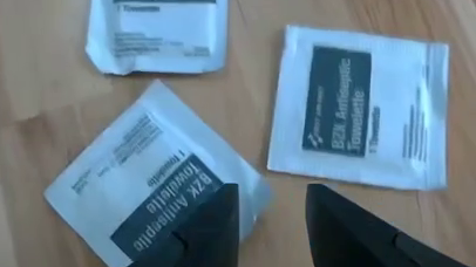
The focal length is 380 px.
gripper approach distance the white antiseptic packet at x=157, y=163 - 1 centimetre
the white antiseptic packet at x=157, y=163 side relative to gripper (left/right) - left
